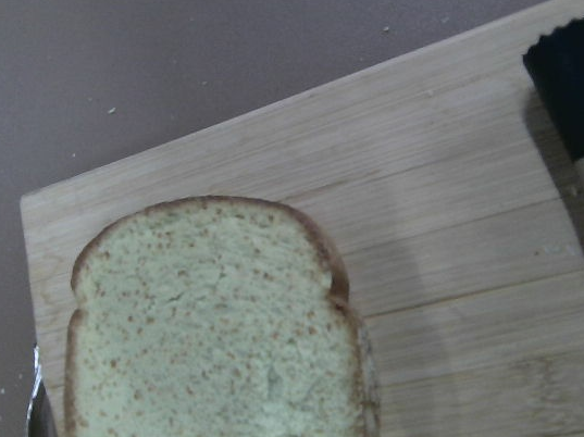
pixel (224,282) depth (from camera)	7 inches
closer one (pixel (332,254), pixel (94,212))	pixel (332,254)
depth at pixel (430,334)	7 inches
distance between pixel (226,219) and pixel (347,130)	2 inches
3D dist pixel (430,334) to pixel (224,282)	3 inches
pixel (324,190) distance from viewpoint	7 inches
